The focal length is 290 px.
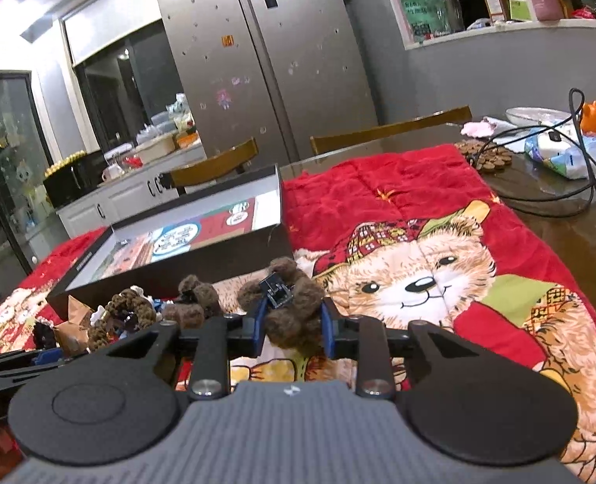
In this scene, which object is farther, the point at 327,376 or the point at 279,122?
the point at 279,122

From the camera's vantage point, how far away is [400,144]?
22.31 inches

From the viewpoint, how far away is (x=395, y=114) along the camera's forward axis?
1.380m

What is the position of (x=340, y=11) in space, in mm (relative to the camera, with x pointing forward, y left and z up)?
(1171, -231, 1210)

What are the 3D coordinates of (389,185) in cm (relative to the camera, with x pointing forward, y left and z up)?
(33.6, -11.1, 6.8)

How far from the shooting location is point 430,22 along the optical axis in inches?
32.19

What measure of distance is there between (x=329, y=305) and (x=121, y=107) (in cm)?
259.1

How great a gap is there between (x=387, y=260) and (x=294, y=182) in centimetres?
26.6

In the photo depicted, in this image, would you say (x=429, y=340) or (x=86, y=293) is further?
(x=86, y=293)

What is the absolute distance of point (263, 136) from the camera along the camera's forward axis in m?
1.416

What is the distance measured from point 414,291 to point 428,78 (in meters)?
1.158

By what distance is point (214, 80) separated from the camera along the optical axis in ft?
4.100

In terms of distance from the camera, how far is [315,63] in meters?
1.287

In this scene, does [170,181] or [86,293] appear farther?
[170,181]

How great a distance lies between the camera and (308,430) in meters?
0.045

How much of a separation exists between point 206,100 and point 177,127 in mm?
713

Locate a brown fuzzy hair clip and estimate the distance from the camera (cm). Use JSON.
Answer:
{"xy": [296, 298], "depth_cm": 13.7}

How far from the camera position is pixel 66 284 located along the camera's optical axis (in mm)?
313
